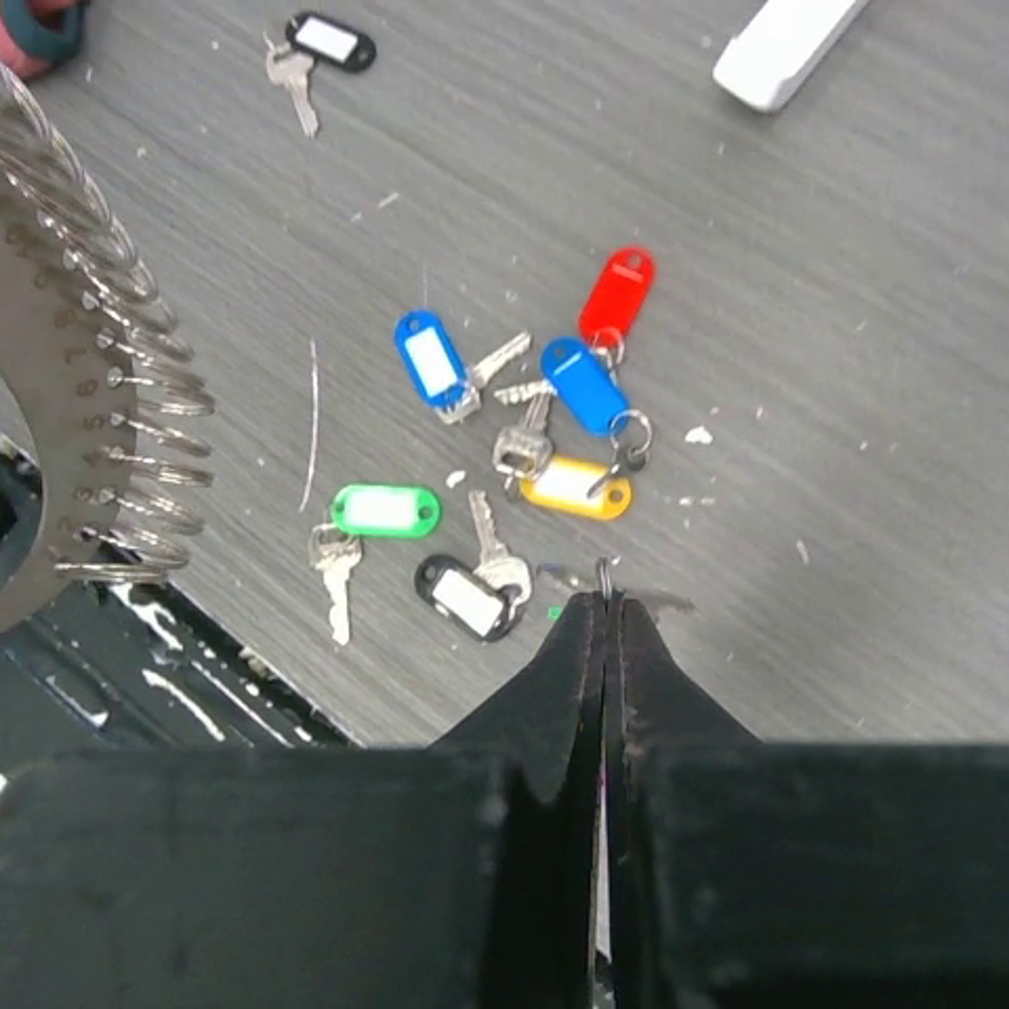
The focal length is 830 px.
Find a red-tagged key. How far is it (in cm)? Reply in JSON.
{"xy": [616, 299], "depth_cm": 35.6}
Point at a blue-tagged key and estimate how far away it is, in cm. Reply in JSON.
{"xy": [570, 366], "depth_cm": 35.1}
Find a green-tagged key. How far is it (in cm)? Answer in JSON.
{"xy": [368, 509], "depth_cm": 35.6}
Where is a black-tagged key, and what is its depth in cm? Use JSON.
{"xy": [448, 587], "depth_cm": 34.8}
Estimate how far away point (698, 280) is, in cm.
35.7
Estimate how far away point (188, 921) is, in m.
0.030
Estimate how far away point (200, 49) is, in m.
0.408
